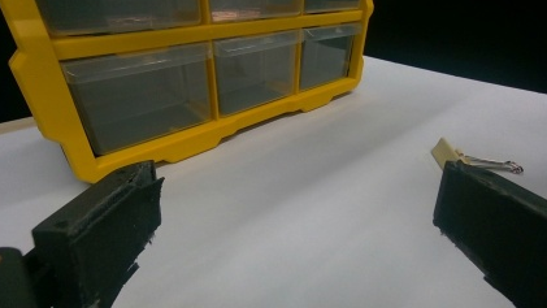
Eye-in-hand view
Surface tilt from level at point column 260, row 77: 89 deg
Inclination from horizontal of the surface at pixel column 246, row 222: 0 deg
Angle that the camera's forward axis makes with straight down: 56 deg
